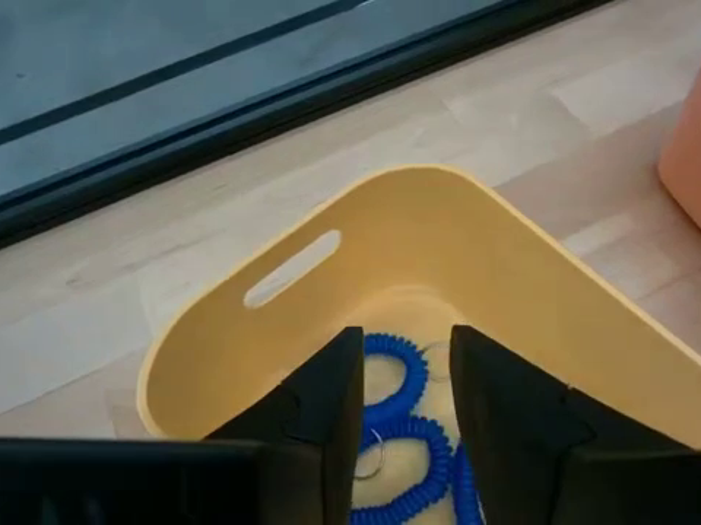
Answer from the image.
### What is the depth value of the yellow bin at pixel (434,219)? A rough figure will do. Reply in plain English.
Roughly 8 inches.

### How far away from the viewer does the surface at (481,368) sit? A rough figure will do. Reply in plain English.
It's 3 inches away.

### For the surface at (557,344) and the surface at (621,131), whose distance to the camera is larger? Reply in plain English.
I think the surface at (621,131).

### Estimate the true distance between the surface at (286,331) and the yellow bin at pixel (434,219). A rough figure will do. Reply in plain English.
About 3 inches apart.

